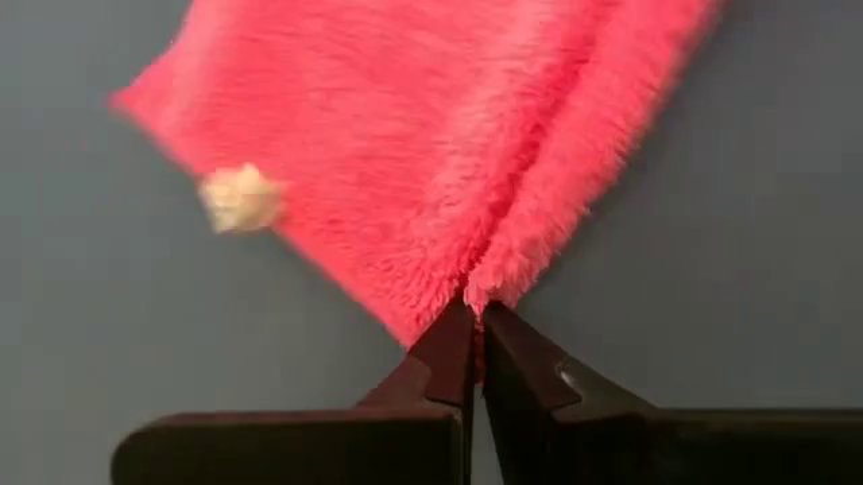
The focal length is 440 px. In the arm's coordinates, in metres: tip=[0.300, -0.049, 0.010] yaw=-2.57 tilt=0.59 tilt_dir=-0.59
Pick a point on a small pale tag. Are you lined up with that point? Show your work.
Small pale tag: at (242, 198)
Spot straight below the gripper: (482, 323)
Offset right in the picture ≈ -0.068 m
Offset up in the picture ≈ 0.037 m
Picture right, in the arm's axes = (cos(yaw), sin(yaw)) = (cos(-2.57), sin(-2.57)) = (-0.841, -0.541)
Picture up, in the arm's axes = (-sin(yaw), cos(yaw)) = (0.541, -0.841)
Move = offset right × picture right + offset up × picture up = -0.068 × (-0.841, -0.541) + 0.037 × (0.541, -0.841) = (0.077, 0.006) m
Target = tip + move = (0.300, -0.049) + (0.077, 0.006) = (0.377, -0.043) m
Length of the move = √(0.077² + 0.006²) = 0.077 m
Lined up (within 0.02 m)? 0.077 ≥ 0.02, so no
